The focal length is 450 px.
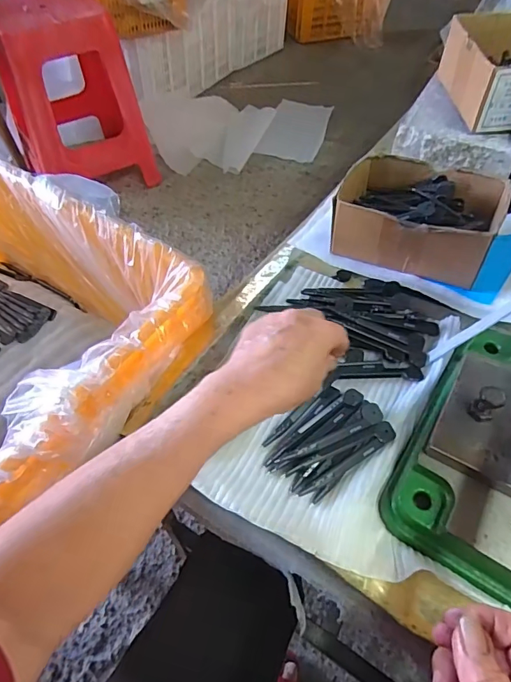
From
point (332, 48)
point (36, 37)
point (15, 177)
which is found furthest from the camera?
point (332, 48)

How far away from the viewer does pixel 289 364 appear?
310 millimetres

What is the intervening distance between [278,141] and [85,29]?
2.226 feet

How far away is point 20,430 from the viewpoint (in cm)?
34.7

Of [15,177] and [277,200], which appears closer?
[15,177]

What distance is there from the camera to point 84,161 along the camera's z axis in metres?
1.267

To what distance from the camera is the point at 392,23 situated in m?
2.392

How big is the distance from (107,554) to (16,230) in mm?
506

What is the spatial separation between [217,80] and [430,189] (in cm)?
151.2

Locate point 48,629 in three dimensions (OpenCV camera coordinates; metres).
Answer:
(-0.111, 0.154, 0.238)

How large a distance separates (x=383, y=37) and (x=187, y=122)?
44.31 inches

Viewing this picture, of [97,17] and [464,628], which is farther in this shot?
[97,17]

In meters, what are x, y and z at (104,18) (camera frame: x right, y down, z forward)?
(-0.353, -0.755, 1.079)

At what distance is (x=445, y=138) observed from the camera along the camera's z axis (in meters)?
0.534

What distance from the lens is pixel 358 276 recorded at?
0.508m

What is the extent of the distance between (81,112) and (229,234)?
24.21 inches

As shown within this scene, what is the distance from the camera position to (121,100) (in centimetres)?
121.0

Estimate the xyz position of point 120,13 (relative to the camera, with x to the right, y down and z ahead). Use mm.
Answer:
(-377, -912, 1284)

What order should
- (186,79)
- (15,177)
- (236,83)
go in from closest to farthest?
(15,177)
(186,79)
(236,83)

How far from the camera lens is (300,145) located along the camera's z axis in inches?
60.84

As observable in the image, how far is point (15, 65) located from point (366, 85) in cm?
130.3

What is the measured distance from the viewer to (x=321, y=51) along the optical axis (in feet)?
6.520

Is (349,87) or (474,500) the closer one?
(474,500)
